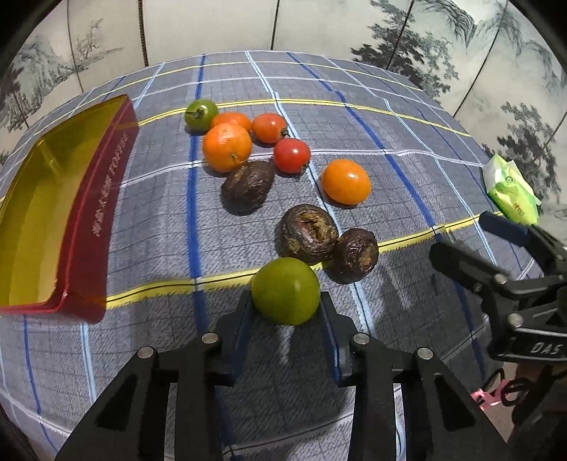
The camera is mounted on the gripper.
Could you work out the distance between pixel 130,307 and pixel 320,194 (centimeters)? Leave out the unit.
16.7
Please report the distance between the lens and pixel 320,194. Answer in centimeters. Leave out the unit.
17.6
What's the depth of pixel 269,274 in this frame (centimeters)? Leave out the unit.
10.4
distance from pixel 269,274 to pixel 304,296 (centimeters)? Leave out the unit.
2.0
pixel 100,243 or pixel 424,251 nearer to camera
pixel 100,243
